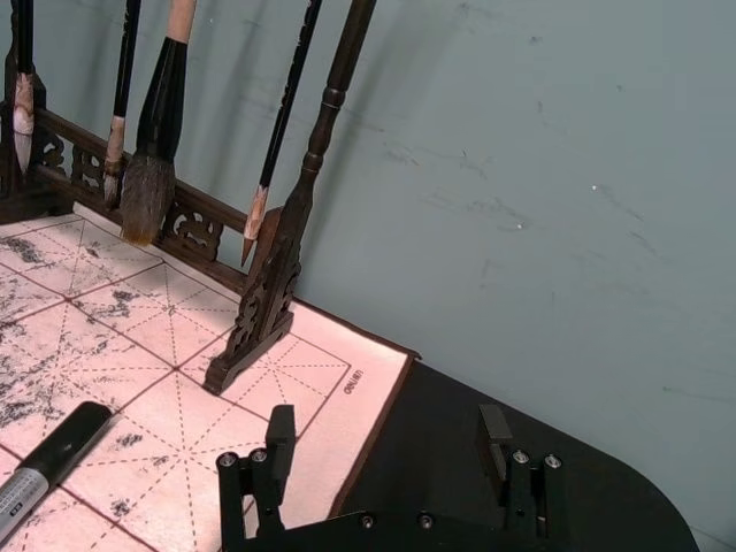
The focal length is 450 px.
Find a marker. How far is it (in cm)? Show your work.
Pixel: (50, 462)
Edge pixels: (30, 454), (60, 481)
Size in pixels = sqrt((60 - 30)^2 + (481 - 454)^2) = 40 px
Physical size ≈ 1.9 cm
Distance = focal length * physical size / size in pixels = 450 * 1.9 / 40 = 21.4 cm
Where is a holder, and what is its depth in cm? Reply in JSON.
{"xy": [196, 221], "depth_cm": 33.2}
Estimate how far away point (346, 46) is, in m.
0.251
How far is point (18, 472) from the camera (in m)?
0.210
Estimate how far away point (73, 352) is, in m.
0.296
